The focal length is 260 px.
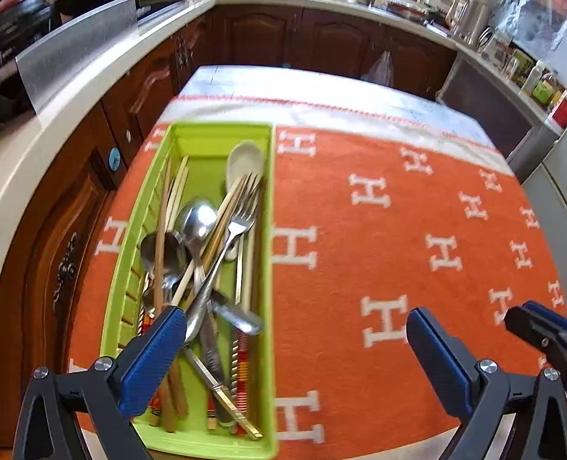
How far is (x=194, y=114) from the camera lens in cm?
34.2

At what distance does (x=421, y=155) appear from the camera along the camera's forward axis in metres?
0.347

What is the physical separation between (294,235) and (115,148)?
36.1 cm

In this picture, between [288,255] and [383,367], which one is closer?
[383,367]

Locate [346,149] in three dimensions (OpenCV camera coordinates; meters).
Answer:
(0.083, -0.107, 0.329)

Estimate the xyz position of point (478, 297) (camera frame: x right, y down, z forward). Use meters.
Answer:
(0.218, 0.075, 0.228)

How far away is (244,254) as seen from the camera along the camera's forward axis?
226 millimetres

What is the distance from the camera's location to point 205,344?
17.5 cm

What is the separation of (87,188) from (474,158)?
26.00 inches

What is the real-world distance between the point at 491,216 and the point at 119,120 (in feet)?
2.079

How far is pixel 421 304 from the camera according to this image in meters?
0.221

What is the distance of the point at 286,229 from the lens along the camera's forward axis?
0.825ft

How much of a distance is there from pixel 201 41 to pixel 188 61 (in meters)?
0.179

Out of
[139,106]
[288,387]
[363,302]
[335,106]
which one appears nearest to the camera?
[288,387]

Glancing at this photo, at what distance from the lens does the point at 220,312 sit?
0.606 ft

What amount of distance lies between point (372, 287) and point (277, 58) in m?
1.091

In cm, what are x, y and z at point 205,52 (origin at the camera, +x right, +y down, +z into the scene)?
(-30.2, -67.3, 79.3)

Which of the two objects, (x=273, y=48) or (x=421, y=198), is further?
(x=273, y=48)

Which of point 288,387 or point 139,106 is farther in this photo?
point 139,106

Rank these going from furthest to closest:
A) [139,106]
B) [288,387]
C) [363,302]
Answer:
[139,106]
[363,302]
[288,387]

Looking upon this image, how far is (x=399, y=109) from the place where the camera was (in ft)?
1.413

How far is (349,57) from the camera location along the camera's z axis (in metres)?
0.946

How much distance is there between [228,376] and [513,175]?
611 millimetres
